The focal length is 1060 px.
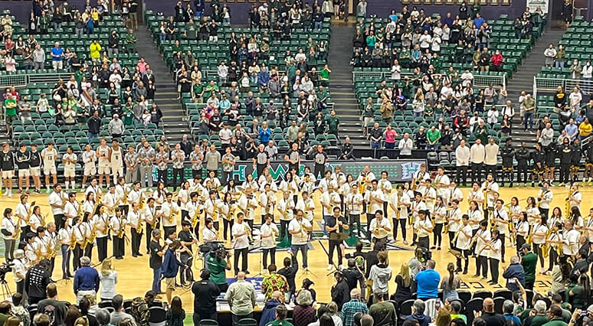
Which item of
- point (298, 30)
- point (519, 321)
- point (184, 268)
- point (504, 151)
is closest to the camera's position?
point (519, 321)

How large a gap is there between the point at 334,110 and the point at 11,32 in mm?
12604

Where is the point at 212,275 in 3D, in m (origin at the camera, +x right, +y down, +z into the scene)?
(-1.60, 2.14, 20.15)

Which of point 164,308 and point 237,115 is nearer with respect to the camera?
point 164,308

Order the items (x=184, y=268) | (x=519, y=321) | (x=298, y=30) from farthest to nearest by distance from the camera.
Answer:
(x=298, y=30)
(x=184, y=268)
(x=519, y=321)

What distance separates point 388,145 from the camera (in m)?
35.6

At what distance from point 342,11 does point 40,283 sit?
30.6 m

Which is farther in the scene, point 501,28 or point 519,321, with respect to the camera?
point 501,28

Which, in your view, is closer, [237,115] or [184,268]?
[184,268]

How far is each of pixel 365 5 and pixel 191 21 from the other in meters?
7.73

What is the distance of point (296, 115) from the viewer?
37.0 metres

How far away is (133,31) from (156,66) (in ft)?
10.7

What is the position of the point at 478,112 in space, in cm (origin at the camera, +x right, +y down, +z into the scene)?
(644, -177, 3772)

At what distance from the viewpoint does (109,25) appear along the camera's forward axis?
137ft

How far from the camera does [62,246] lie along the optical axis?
2280 cm

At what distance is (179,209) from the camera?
24912mm

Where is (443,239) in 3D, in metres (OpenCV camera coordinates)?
(3.77, 1.96, 27.31)

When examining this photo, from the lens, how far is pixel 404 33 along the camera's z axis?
1663 inches

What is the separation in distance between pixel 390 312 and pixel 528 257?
6.27 meters

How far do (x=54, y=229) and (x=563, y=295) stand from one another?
416 inches

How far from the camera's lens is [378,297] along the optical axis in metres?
16.2

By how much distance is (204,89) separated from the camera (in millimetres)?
38754

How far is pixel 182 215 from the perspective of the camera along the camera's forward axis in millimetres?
24411
